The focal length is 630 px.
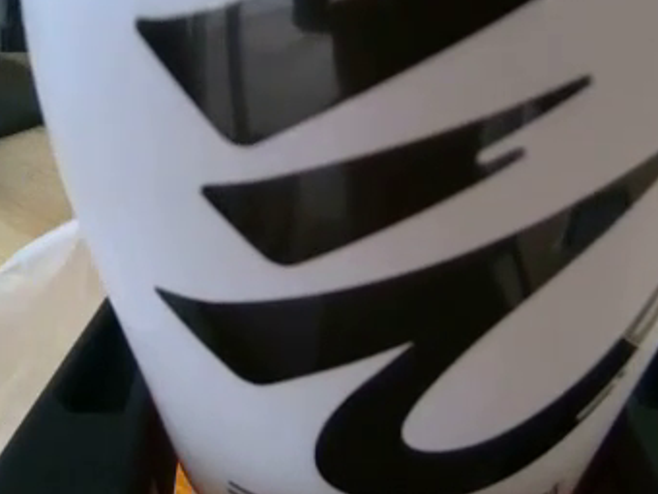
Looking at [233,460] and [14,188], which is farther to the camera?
[14,188]

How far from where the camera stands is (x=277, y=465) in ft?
0.233

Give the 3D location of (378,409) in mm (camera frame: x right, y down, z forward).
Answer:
(5, 16, 63)

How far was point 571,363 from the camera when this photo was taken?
0.062 metres

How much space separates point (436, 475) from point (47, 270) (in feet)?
0.627

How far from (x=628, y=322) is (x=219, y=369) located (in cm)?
4.0

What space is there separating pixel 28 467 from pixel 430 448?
4.5cm

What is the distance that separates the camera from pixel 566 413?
68mm

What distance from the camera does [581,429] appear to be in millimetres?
71

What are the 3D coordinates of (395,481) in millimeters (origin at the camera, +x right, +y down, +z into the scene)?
(7, 25, 70)

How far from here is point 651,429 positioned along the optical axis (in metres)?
0.078

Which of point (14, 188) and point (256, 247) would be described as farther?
point (14, 188)

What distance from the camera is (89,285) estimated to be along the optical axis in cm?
23.1

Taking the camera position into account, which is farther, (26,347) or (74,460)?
(26,347)

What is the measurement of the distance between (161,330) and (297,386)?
0.015 meters

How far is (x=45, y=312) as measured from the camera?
219 millimetres

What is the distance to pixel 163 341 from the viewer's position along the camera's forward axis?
67 mm
